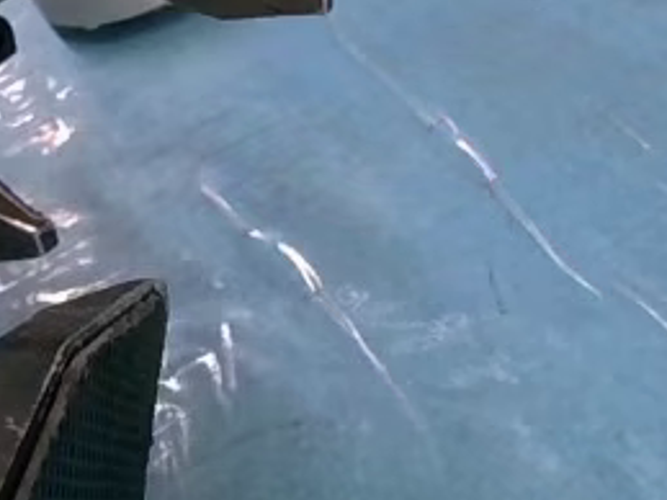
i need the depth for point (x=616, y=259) 26.1 cm.
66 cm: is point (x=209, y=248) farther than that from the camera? No.
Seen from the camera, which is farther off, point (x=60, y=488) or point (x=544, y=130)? Point (x=544, y=130).
